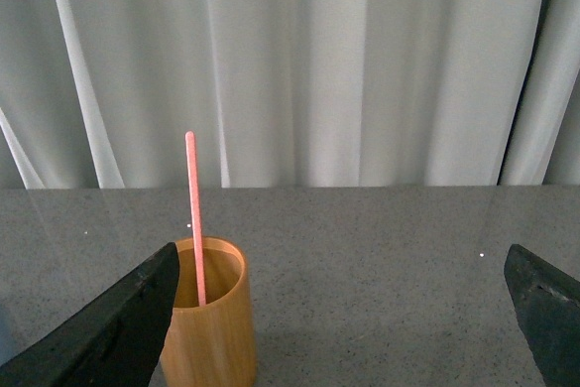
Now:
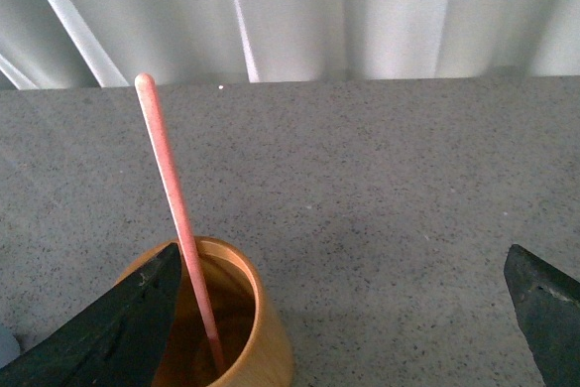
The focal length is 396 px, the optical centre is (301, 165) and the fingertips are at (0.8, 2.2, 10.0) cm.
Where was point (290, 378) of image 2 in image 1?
[254, 375]
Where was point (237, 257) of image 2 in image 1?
[230, 246]
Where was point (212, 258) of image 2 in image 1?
[210, 252]
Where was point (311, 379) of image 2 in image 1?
[270, 377]
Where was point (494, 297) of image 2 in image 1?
[403, 316]
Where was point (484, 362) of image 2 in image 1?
[397, 357]
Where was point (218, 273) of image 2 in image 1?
[209, 267]
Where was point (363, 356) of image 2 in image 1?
[310, 359]
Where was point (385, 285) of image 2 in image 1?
[325, 313]
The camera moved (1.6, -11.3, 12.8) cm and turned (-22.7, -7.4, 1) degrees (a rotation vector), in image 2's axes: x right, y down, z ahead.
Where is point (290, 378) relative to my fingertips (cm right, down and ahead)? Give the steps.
Match in image 1: (254, 375)
Lens distortion: small
Without the rotation = (254, 375) rotated by (22.7, 7.4, -1) degrees = (310, 201)
Disparity in y = 201 - 378 = -177 px
Pixels from centre = 201 - 165 = 36 px
Depth = (focal length * move down - pixels from centre * move ahead) / disparity = (396 * (-11.3) - 36 * 12.8) / (-177) = (-4474.8 - 460.8) / (-177) = -4935.6 / (-177) = 27.9 cm
Right of the camera = (x - centre x) * depth / focal length = (290 - 301) * 27.9 / 396 = -0.8 cm
Down from the camera = (y - centre y) * depth / focal length = (378 - 165) * 27.9 / 396 = 15.0 cm
Offset = (right, down, depth) - fingertips = (-0.8, 15.0, 27.9) - (0.8, 2.2, 10.0) = (-1.6, 12.8, 17.9) cm
Would closing now pinch that exact spot? no
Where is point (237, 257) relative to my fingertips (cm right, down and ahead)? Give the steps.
Match in image 1: (230, 246)
Lens distortion: small
Without the rotation = (230, 246) rotated by (22.7, 7.4, -1) degrees = (283, 88)
Disparity in y = 88 - 257 = -169 px
Pixels from centre = 88 - 165 = -77 px
Depth = (focal length * move down - pixels from centre * move ahead) / disparity = (396 * (-11.3) - (-77) * 12.8) / (-169) = (-4474.8 - (-985.6)) / (-169) = -3489.2 / (-169) = 20.6 cm
Right of the camera = (x - centre x) * depth / focal length = (237 - 301) * 20.6 / 396 = -3.3 cm
Down from the camera = (y - centre y) * depth / focal length = (257 - 165) * 20.6 / 396 = 4.8 cm
Offset = (right, down, depth) - fingertips = (-3.3, 4.8, 20.6) - (0.8, 2.2, 10.0) = (-4.1, 2.6, 10.6) cm
Would closing now pinch that exact spot? no
